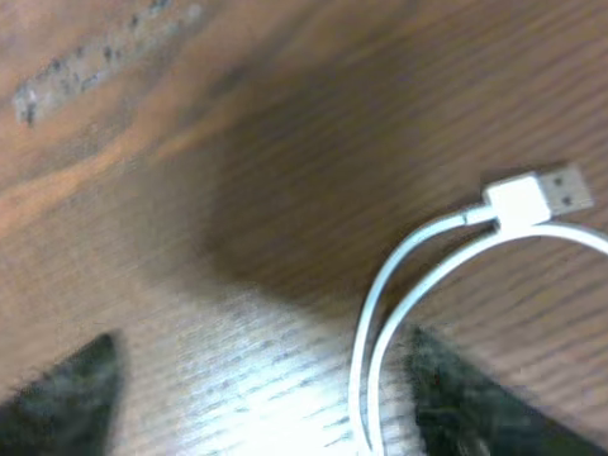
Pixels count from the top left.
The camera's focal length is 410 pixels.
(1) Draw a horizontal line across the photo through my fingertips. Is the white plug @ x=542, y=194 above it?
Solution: yes
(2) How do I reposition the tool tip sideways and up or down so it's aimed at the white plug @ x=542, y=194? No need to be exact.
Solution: 3 inches right; 1 inch up
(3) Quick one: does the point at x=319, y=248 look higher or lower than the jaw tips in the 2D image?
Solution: higher
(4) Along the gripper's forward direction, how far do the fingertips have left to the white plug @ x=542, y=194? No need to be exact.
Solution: 2 inches
